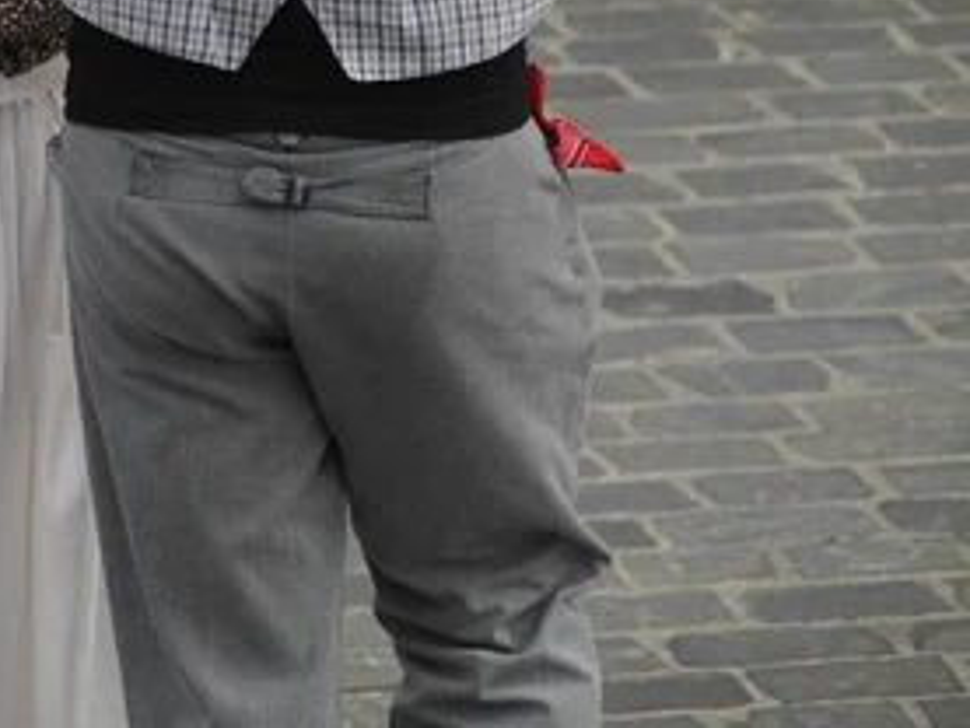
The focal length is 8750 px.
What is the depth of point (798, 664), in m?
8.91
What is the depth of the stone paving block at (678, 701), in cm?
869.5
